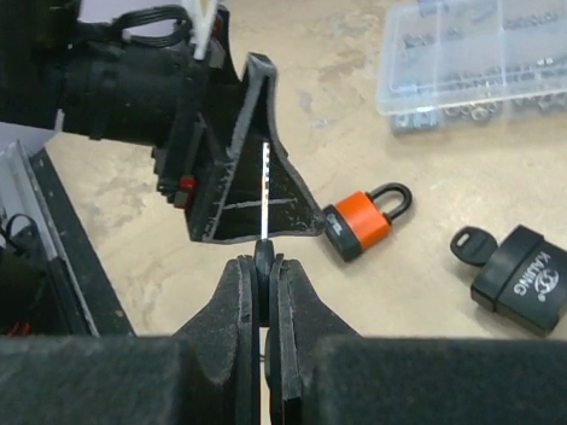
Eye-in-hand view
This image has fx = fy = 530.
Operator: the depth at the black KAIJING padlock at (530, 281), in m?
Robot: It's 0.306 m away.
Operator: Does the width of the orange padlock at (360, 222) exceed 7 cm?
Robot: No.
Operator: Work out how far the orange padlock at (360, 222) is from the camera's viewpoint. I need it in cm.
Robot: Somewhere near 39.0 cm.
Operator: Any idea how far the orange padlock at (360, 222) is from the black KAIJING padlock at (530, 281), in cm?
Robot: 12.3 cm
